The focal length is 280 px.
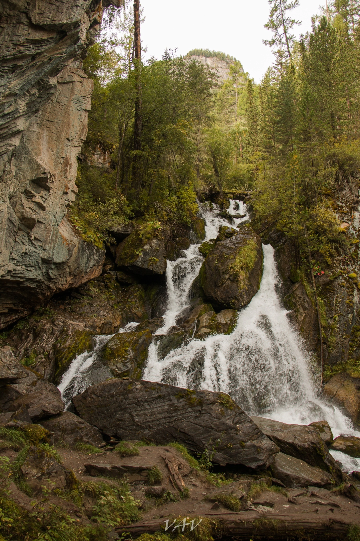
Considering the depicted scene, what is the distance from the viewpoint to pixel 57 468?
4586 mm

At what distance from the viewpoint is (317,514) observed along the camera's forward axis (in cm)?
483

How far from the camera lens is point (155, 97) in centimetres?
1702

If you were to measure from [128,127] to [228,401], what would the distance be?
18.2 metres

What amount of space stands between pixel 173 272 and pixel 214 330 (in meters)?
5.15

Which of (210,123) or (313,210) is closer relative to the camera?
(313,210)

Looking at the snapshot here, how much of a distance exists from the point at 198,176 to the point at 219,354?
17.9m

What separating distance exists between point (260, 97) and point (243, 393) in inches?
1423

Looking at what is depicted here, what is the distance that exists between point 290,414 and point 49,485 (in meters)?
8.59

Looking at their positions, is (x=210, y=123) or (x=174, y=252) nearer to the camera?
(x=174, y=252)

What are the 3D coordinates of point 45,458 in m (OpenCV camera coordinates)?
(-2.24, 3.12, 4.67)

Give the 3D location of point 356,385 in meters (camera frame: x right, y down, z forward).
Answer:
(6.75, 4.40, 10.73)

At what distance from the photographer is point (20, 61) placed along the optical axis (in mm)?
7102

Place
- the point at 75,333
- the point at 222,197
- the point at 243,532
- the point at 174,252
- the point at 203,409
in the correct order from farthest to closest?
1. the point at 222,197
2. the point at 174,252
3. the point at 75,333
4. the point at 203,409
5. the point at 243,532

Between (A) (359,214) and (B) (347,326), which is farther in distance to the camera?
(A) (359,214)

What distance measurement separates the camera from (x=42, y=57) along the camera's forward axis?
24.8ft

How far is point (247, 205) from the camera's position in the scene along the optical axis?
24688 mm

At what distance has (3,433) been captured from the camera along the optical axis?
5.57m

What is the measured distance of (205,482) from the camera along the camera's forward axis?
589 centimetres

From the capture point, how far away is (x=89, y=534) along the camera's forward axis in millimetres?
3498

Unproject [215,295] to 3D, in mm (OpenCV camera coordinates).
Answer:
(1718, 1199, 13531)

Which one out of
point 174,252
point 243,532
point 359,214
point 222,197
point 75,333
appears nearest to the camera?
point 243,532

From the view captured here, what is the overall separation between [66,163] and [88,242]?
3378 mm
